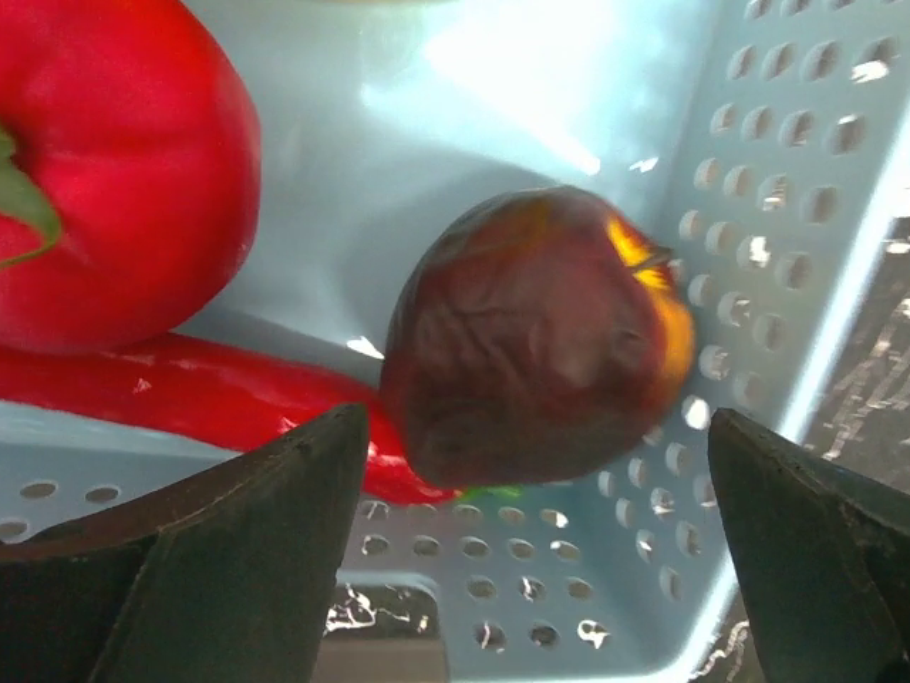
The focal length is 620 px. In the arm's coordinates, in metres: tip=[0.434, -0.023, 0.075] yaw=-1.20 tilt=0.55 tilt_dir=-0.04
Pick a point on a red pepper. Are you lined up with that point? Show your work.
Red pepper: at (95, 172)
Going straight down, the gripper lands at: (535, 420)
Offset right in the picture ≈ -0.078 m
Offset up in the picture ≈ 0.061 m
Picture right, in the arm's axes = (cos(yaw), sin(yaw)) = (cos(-1.20), sin(-1.20)) = (0.362, -0.932)
Picture up, in the arm's axes = (-sin(yaw), cos(yaw)) = (0.932, 0.362)
Move = offset right × picture right + offset up × picture up = -0.078 × (0.362, -0.932) + 0.061 × (0.932, 0.362) = (0.029, 0.095) m
Goal = tip + move = (0.434, -0.023) + (0.029, 0.095) = (0.463, 0.072) m
Length of the move = √(0.029² + 0.095²) = 0.099 m
Lined up (within 0.02 m)? 0.099 ≥ 0.02, so no
